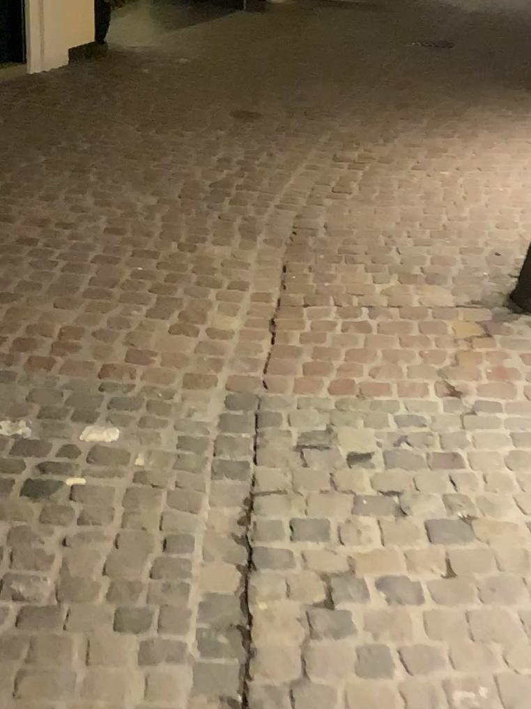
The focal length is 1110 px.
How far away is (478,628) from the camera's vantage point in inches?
85.7

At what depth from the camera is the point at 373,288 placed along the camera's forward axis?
379cm

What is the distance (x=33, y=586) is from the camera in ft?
7.35

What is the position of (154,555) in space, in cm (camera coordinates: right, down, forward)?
(-23, 42, 237)

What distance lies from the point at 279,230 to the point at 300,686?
2.53m

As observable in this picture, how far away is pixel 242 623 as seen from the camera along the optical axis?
2191 millimetres

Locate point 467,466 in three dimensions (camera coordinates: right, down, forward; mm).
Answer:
(494, 271, 2735)

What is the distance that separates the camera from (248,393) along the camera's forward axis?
3.08 metres

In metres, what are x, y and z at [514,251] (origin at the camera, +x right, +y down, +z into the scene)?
(0.95, -0.39, 4.17)

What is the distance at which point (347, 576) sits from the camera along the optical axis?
7.65ft

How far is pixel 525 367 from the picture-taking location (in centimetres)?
323

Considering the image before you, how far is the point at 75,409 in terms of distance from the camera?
9.60 ft

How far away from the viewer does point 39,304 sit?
3.56 metres
